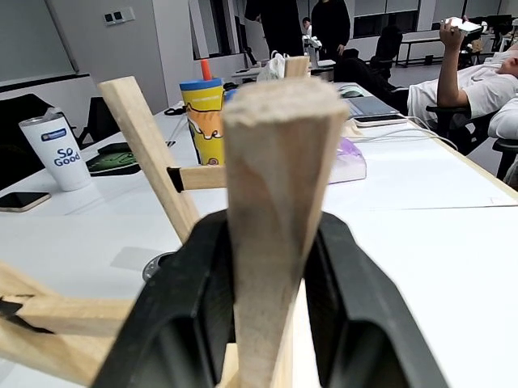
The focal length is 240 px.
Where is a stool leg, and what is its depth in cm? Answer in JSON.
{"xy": [270, 162], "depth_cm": 5.8}
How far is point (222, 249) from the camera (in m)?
0.068
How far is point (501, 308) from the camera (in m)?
0.236
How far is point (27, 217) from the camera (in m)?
0.516
